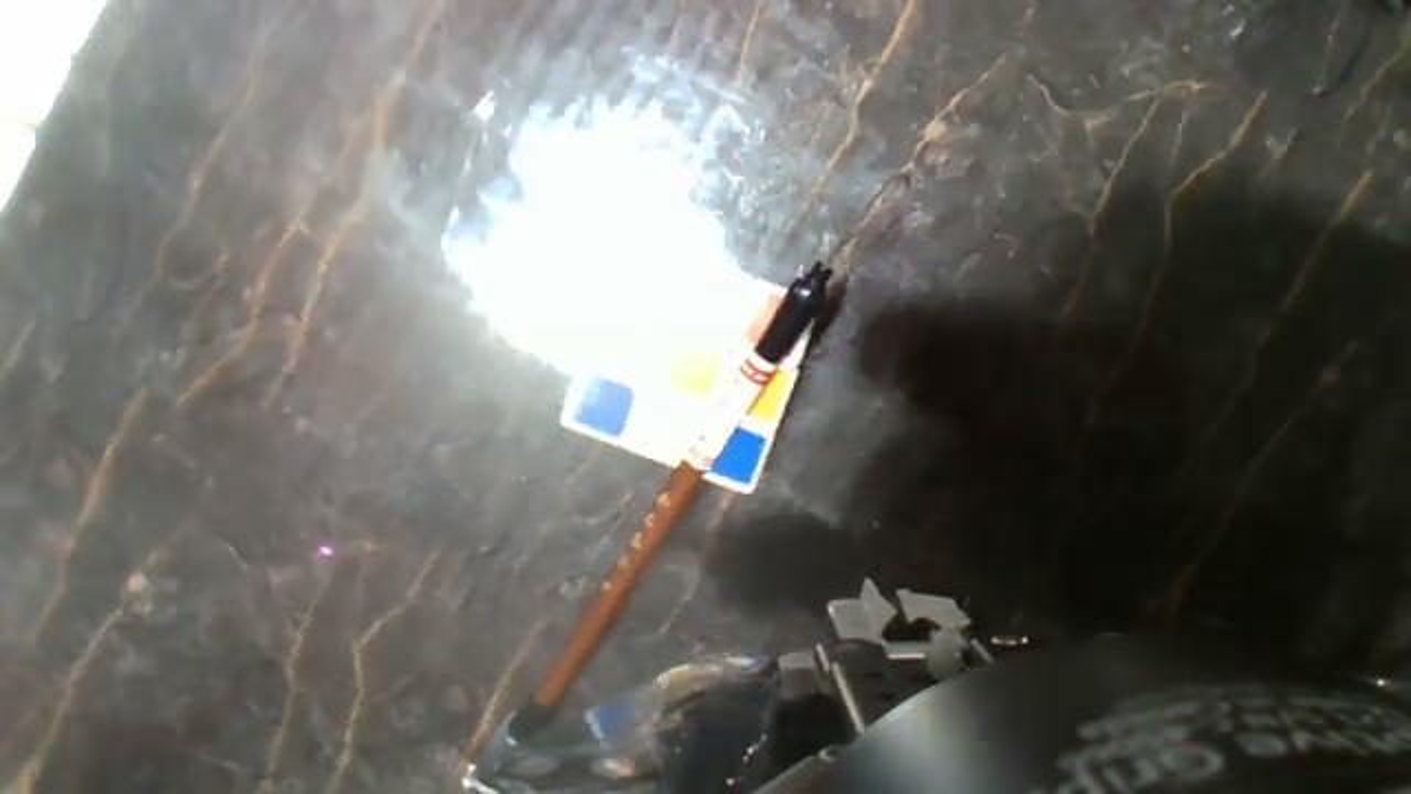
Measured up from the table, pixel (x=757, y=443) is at 0 mm.
